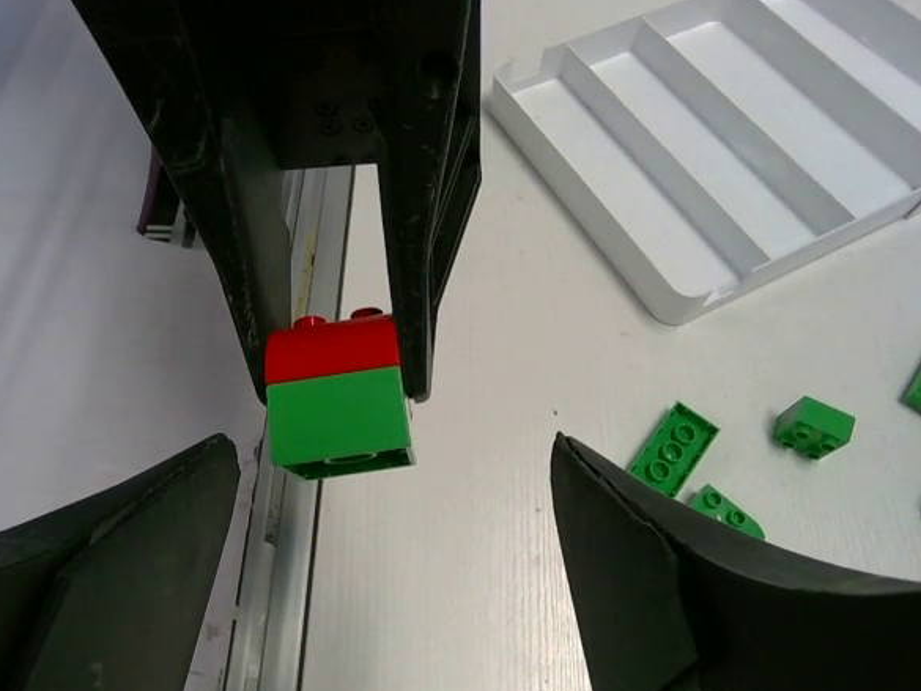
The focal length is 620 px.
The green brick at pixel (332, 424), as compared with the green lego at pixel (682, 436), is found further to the left in the image.
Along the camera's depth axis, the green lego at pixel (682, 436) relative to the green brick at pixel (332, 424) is farther.
